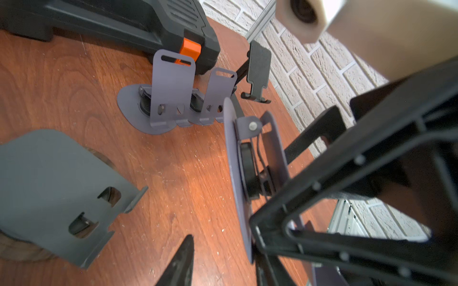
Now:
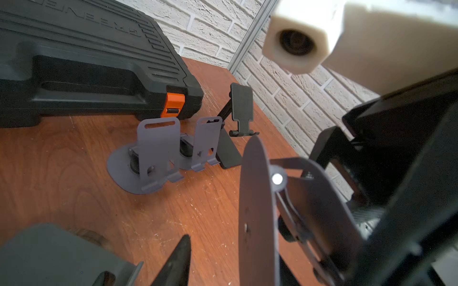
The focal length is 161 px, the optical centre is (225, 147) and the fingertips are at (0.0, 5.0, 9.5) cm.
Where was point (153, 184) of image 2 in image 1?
[162, 123]
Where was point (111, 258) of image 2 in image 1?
[118, 177]
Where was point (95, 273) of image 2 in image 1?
[102, 186]
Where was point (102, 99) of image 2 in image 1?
[118, 27]
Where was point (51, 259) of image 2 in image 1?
[63, 163]
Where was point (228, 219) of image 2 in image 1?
[228, 177]
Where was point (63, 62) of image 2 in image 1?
out of view
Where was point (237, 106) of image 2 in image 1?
[254, 67]
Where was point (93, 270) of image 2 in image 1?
[100, 184]
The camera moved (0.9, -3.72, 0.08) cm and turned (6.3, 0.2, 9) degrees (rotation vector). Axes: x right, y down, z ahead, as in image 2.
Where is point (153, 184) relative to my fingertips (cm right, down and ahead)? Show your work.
Match in image 1: (162, 123)
Lens distortion: small, but non-square pixels can throw off triangulation
Estimated depth ≈ 20.6 cm
Right of the camera ≈ -9.2 cm
Down from the camera ≈ 4.5 cm
From the fingertips = (right, down, depth) − fingertips = (-9.2, 4.5, 20.6) − (0.0, 5.0, 9.5) = (-9.2, -0.5, 11.1) cm
Between the fingers? no
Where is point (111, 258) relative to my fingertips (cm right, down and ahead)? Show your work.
Match in image 1: (118, 177)
Lens distortion: small, but non-square pixels can throw off triangulation
Estimated depth ≈ 15.4 cm
Right of the camera ≈ -11.0 cm
Down from the camera ≈ 10.0 cm
From the fingertips = (right, down, depth) − fingertips = (-11.0, 10.0, 15.4) − (0.0, 5.0, 9.5) = (-11.0, 5.0, 5.9) cm
Between the fingers? no
